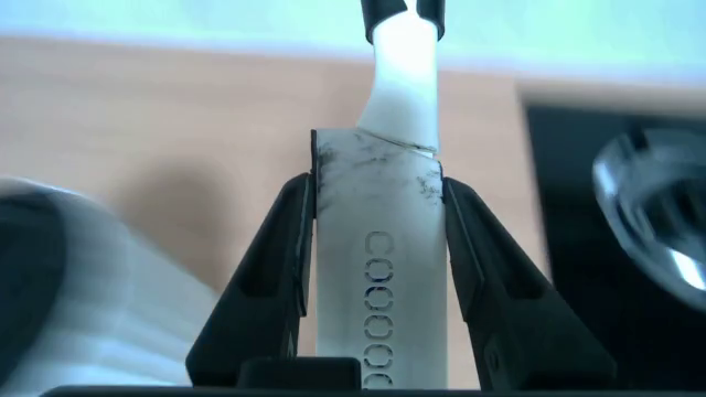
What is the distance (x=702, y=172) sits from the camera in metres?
0.452

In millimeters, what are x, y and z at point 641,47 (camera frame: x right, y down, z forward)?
(407, -211, 497)

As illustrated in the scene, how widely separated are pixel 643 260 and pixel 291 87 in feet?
1.737

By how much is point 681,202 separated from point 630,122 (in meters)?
0.146

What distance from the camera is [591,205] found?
44.9 centimetres

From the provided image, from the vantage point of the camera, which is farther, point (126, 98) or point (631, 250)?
point (126, 98)

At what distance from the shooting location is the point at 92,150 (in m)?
0.543

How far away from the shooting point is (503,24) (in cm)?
50.0

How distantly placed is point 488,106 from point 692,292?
33.7cm

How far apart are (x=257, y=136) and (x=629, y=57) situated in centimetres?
55.3

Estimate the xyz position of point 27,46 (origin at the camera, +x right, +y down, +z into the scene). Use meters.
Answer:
(-0.628, -0.297, 0.700)

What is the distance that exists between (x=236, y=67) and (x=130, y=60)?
21.3cm

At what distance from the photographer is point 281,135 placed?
0.546 metres

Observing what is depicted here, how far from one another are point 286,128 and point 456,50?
11.17 inches

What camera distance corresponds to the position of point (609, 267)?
1.324ft

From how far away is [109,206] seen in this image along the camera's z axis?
1.558 ft

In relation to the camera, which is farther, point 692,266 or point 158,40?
point 158,40

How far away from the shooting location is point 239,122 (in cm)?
56.8

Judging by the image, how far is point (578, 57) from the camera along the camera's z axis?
52.3 centimetres

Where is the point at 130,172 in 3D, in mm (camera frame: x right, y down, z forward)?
(-312, -38, 512)

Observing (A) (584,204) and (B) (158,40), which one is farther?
(B) (158,40)
